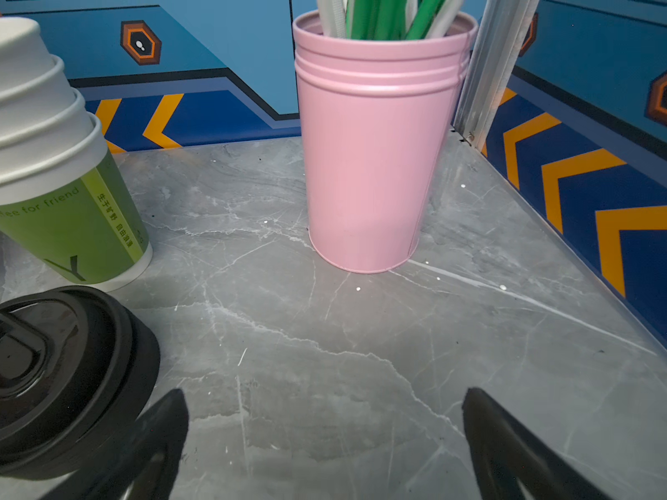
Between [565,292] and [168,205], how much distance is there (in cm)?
38.0

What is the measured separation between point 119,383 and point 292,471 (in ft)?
0.35

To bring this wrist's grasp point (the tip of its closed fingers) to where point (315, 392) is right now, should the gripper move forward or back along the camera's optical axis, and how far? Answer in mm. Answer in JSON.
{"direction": "forward", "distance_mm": 84}

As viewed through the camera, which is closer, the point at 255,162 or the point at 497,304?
the point at 497,304

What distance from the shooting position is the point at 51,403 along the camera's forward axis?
0.425 feet

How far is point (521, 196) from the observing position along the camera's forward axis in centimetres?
38.9

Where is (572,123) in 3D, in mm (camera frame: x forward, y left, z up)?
(309, -258, 128)

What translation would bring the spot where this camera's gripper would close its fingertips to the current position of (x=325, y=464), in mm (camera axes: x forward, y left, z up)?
(60, 2, -61)

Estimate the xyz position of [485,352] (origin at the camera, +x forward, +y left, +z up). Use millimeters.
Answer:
(198, -104, -65)

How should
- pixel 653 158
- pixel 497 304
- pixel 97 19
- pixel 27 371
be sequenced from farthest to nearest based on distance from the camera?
pixel 97 19 > pixel 653 158 > pixel 497 304 > pixel 27 371

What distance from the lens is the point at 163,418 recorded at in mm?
82

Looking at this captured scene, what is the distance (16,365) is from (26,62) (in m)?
0.14

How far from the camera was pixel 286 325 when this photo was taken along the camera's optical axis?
209 mm

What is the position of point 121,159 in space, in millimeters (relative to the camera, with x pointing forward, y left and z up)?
(365, 285, 114)

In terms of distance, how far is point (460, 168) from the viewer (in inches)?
13.60

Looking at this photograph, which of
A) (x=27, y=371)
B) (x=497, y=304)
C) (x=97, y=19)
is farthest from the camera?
(x=97, y=19)

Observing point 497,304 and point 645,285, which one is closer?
point 497,304

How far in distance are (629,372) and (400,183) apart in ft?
0.62

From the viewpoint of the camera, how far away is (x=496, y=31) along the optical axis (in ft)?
1.18

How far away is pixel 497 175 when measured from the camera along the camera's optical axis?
13.14 inches

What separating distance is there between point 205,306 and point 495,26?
456 mm

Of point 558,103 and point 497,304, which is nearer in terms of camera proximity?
point 497,304

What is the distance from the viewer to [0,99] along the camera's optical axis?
131mm

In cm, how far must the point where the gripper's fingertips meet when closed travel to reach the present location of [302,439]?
8.7

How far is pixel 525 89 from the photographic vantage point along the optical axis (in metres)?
0.36

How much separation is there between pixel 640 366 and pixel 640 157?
0.17m

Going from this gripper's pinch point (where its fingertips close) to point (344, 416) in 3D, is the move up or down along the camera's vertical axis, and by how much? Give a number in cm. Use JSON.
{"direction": "down", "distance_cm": 4.5}
